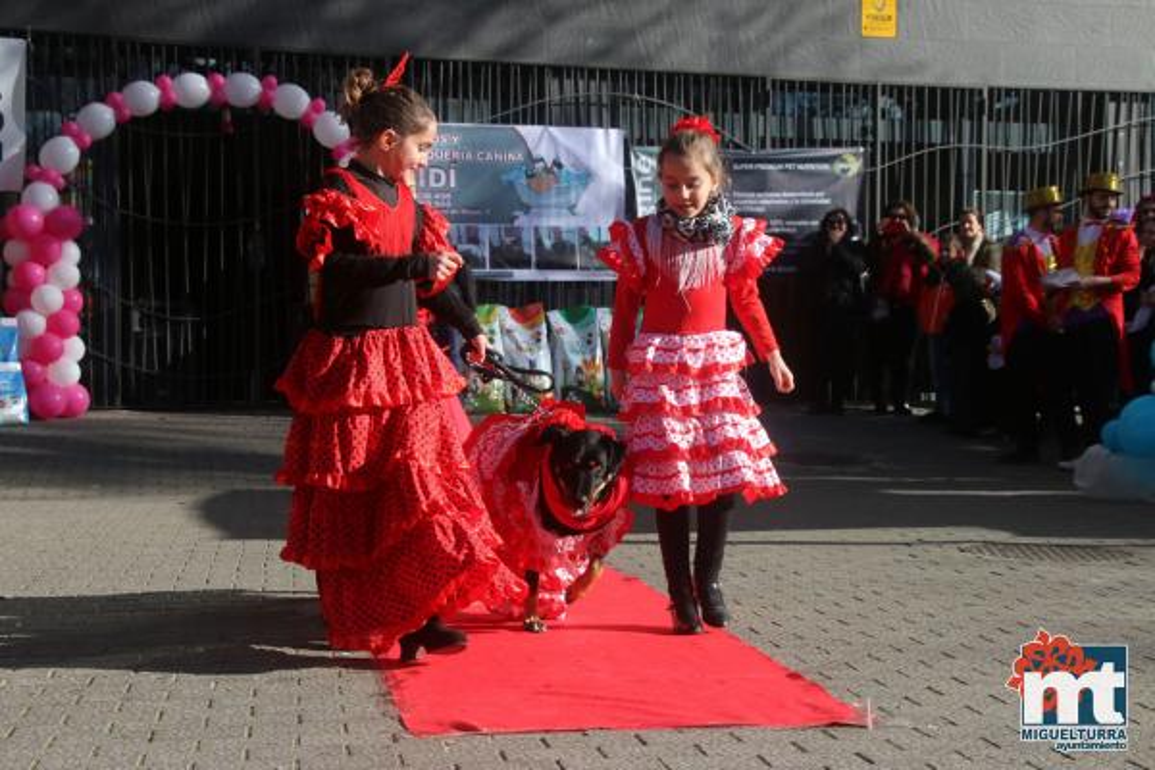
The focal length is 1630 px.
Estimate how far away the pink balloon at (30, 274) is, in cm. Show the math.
Endpoints: (9, 275), (47, 275)
Real size: about 31.9 cm
Apparent size = 47 - 9 = 38 px
Distance from the camera = focal length * real size / apparent size = 1630 * 31.9 / 38 = 1368.3 cm
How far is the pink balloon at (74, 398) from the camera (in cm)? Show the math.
Endpoints: (76, 383), (76, 417)
Real size: about 29.7 cm
Apparent size = 417 - 383 = 34 px
Distance from the camera = focal length * real size / apparent size = 1630 * 29.7 / 34 = 1423.9 cm
